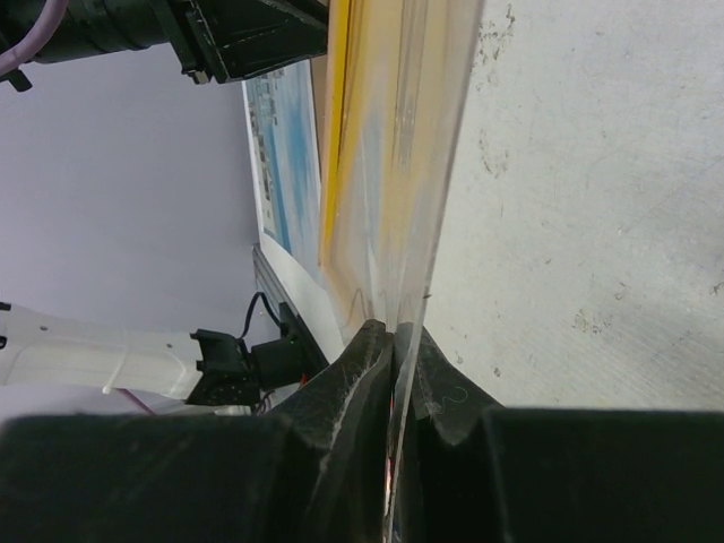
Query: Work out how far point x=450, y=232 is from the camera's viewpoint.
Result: Close to 27.1cm.
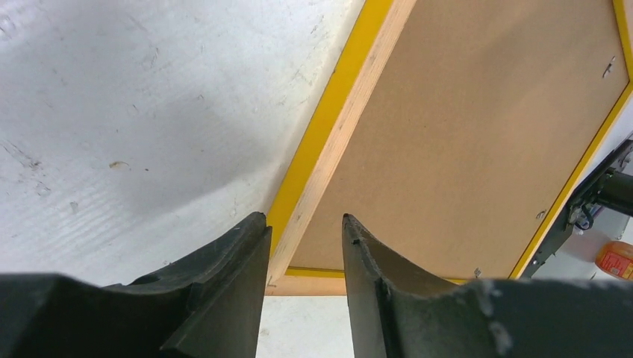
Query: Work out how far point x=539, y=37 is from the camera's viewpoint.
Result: Close to 26.0cm.
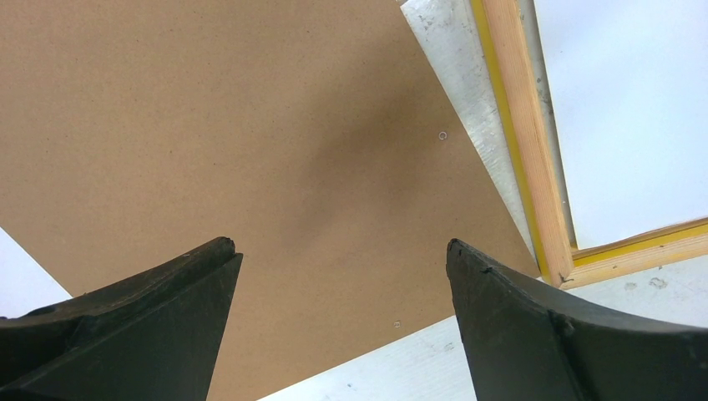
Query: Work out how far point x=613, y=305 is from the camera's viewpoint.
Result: Close to 24.4cm.
